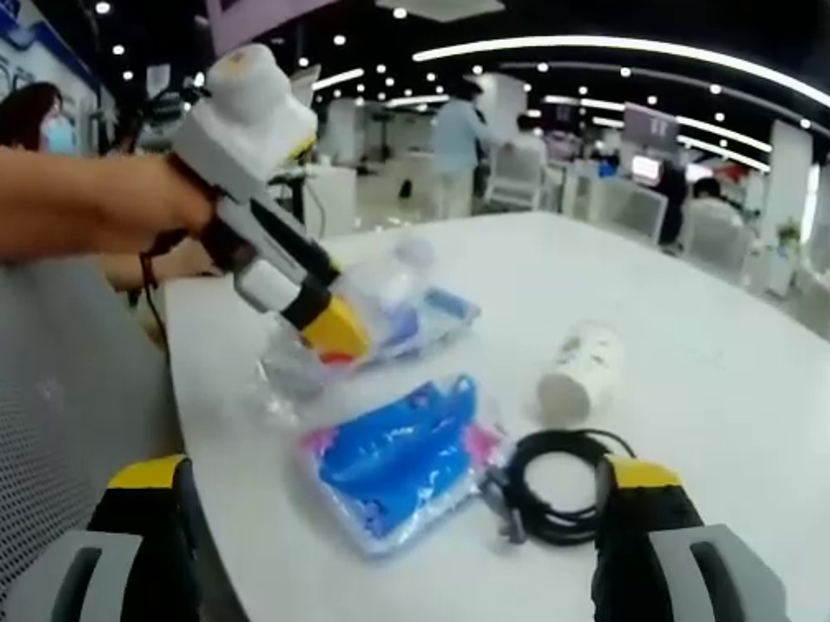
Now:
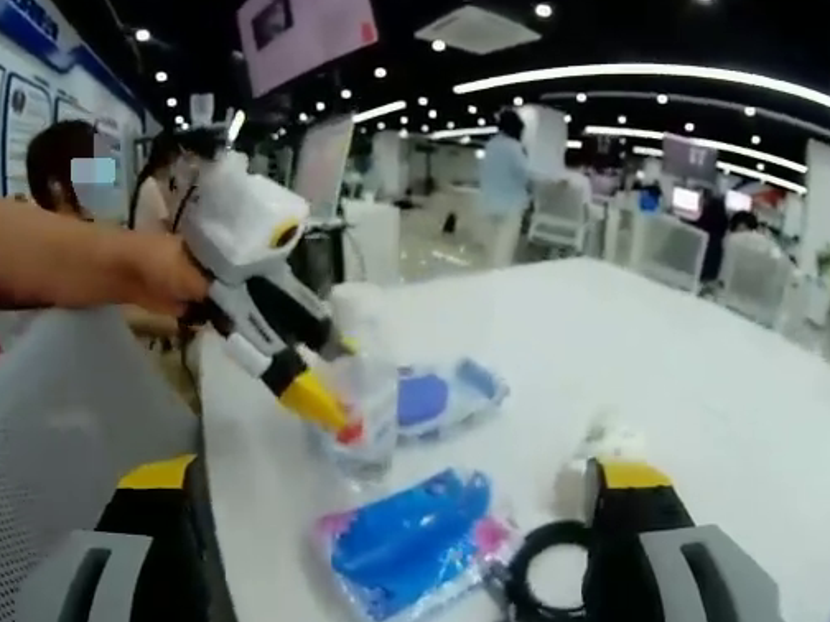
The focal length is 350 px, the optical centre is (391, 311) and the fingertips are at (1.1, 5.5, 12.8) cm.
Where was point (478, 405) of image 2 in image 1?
[451, 325]
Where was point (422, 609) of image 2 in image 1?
[419, 523]
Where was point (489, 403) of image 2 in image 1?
[461, 324]
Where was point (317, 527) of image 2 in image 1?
[299, 444]
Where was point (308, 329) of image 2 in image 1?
[302, 254]
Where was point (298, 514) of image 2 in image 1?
[278, 434]
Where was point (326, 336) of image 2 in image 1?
[318, 261]
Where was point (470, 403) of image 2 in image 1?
[442, 325]
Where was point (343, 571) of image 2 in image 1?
[332, 482]
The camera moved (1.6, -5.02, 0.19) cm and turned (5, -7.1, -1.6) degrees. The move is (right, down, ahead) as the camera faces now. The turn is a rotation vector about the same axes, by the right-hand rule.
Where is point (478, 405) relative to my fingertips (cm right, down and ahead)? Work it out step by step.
Match in image 1: (451, 325)
Lens distortion: too large to triangulate
Estimated depth: about 35.9 cm
Right of the camera: about 9.4 cm
Down from the camera: about 10.2 cm
Offset = (right, down, depth) - fingertips = (9.4, 10.2, 35.9) - (1.1, 5.5, 12.8) = (8.3, 4.7, 23.1) cm
If I closed now, would that point be between the fingertips? no
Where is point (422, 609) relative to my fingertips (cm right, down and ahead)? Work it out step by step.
Match in image 1: (419, 523)
Lens distortion: too large to triangulate
Estimated depth: about 16.2 cm
Right of the camera: about 2.0 cm
Down from the camera: about 19.1 cm
Offset = (right, down, depth) - fingertips = (2.0, 19.1, 16.2) - (1.1, 5.5, 12.8) = (0.9, 13.6, 3.4) cm
If I closed now, would that point be between the fingertips? no
